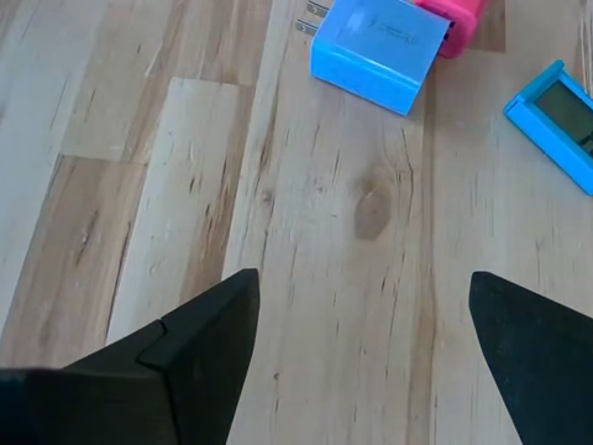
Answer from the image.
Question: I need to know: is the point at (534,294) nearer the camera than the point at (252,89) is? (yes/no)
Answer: yes

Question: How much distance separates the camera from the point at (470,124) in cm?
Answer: 20.2 cm

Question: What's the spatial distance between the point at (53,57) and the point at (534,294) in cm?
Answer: 24.2 cm

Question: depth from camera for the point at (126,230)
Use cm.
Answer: 19.0 cm

